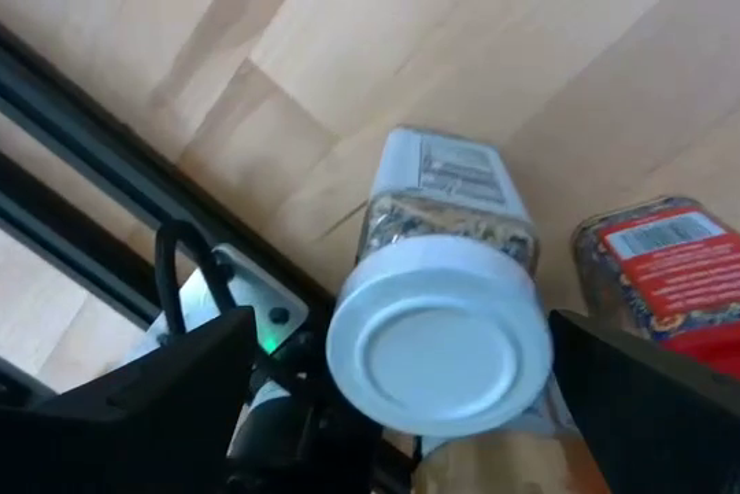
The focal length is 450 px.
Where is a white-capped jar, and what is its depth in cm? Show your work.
Pixel: (440, 342)
Endpoints: (354, 268), (547, 326)
Apparent size = sqrt((547 - 354)^2 + (326 - 268)^2) = 202 px
Real size: about 3.8 cm
Depth = focal length * real size / apparent size = 450 * 3.8 / 202 = 8.5 cm
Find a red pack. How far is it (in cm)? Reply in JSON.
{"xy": [683, 268], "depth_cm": 13.3}
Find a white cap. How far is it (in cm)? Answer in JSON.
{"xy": [510, 398], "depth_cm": 8.7}
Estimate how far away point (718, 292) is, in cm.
12.0
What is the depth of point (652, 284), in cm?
13.3
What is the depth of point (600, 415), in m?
0.085
